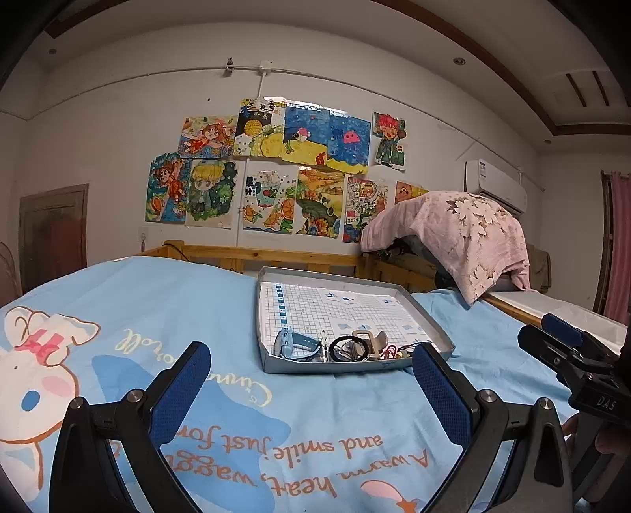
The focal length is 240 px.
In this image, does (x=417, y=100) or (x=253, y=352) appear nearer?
(x=253, y=352)

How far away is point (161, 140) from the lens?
38.76 inches

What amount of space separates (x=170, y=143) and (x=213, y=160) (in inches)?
11.52

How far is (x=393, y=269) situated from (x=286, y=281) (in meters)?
0.753

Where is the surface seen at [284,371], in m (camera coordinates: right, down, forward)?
(-0.036, 0.126, 0.303)

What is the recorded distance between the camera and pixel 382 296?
58.3 cm

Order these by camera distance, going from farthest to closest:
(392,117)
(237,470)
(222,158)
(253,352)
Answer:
(392,117) > (222,158) > (253,352) > (237,470)

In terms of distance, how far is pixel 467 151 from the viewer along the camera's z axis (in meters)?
1.413

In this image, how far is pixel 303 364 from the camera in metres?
0.302

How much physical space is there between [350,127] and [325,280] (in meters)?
1.099

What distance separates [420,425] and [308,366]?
163 mm

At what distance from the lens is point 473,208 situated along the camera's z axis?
2.193ft

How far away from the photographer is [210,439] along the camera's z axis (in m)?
0.166

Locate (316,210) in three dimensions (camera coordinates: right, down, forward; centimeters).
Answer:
(2.3, -34.5, 127.2)

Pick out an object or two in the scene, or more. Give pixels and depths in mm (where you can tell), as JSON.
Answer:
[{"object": "grey metal tray", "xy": [347, 365], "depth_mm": 318}, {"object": "blue watch", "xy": [294, 343]}]

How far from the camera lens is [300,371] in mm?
309

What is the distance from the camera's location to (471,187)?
4.574 feet

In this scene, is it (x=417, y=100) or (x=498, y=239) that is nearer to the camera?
(x=498, y=239)
